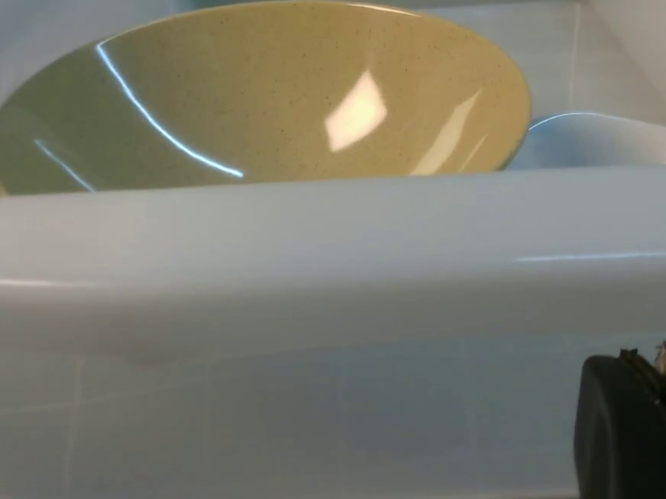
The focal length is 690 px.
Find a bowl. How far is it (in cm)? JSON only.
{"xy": [257, 94], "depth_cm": 38.4}
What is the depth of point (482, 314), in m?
0.130
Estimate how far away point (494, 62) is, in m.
0.333
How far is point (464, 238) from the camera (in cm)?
12.9
